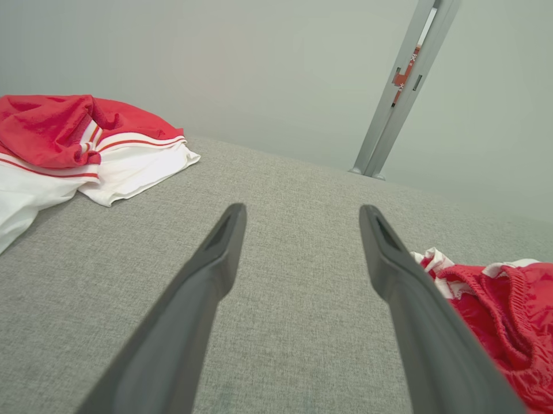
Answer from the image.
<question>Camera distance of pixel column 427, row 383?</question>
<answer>Measured from the camera, pixel column 427, row 383 is 2.2 inches away.</answer>
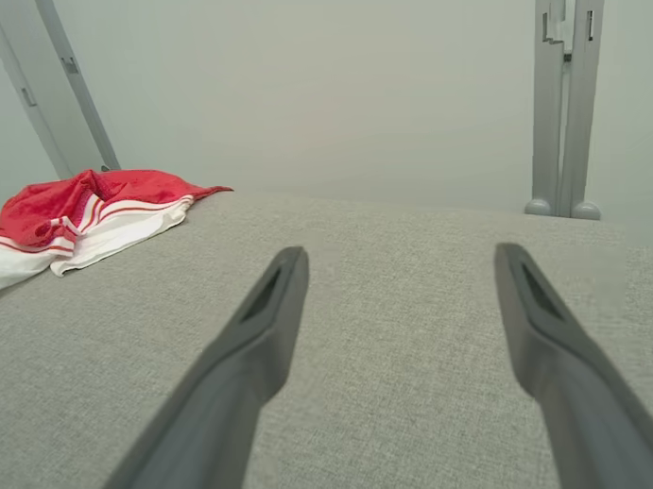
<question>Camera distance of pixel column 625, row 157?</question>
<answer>Measured from the camera, pixel column 625, row 157 is 22.7 inches away.</answer>
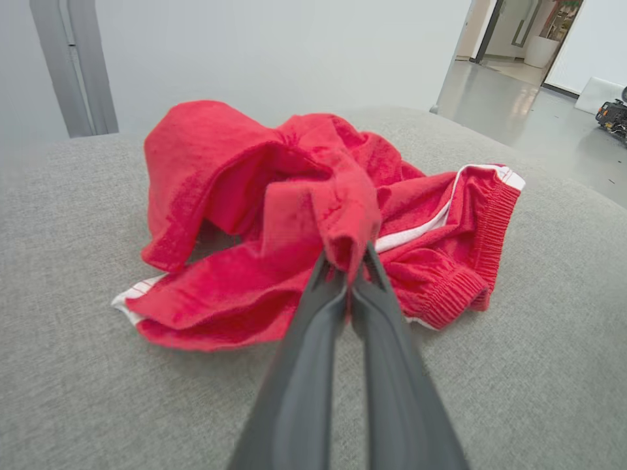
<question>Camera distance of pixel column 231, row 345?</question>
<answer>Measured from the camera, pixel column 231, row 345 is 5.7 inches away.</answer>
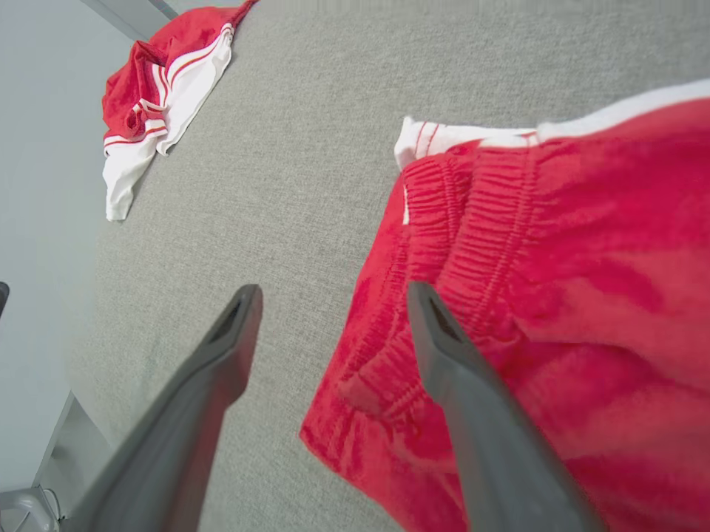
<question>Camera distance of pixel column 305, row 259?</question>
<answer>Measured from the camera, pixel column 305, row 259 is 8.2 inches away.</answer>
